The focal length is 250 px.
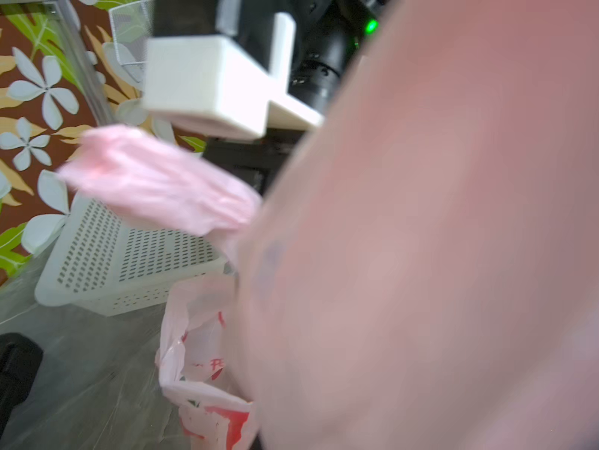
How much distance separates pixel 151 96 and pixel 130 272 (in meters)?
0.50

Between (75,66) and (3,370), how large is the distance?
0.63 metres

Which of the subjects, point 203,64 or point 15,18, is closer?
point 203,64

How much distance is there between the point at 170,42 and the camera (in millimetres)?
72

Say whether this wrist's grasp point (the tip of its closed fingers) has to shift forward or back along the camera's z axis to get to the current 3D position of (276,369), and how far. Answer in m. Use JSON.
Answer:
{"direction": "back", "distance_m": 0.030}

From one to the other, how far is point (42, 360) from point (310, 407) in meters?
0.51

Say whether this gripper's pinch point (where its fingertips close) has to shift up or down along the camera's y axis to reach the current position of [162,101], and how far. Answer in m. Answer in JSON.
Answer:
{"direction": "up", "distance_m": 0.084}

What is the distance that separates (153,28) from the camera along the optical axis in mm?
74

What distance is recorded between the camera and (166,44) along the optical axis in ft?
0.24

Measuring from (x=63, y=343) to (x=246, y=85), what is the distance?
20.28 inches

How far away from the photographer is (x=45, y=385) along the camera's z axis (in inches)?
13.66

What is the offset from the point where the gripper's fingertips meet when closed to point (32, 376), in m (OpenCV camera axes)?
(-0.369, 0.146, 0.249)

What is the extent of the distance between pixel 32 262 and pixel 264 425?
0.68 meters

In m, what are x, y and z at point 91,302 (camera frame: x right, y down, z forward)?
(-0.276, 0.096, 0.332)

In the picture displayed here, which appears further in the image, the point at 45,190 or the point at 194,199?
the point at 45,190

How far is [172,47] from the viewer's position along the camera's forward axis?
0.236ft

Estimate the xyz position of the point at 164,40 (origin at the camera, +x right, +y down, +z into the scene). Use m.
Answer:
(-0.040, -0.051, 0.073)

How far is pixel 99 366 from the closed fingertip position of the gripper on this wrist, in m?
0.42

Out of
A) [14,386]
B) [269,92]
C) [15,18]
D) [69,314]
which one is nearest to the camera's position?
[269,92]

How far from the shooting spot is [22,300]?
437 mm

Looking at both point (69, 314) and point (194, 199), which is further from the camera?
point (69, 314)

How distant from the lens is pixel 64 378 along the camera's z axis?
0.35 metres

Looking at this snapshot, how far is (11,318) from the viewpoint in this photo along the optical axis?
0.41 meters

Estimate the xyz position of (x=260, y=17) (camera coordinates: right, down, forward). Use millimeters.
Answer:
(-12, -59, 76)

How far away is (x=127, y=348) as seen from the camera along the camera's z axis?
38.5cm

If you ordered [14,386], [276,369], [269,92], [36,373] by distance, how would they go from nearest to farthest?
[276,369] < [269,92] < [14,386] < [36,373]

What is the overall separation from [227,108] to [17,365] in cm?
47.3
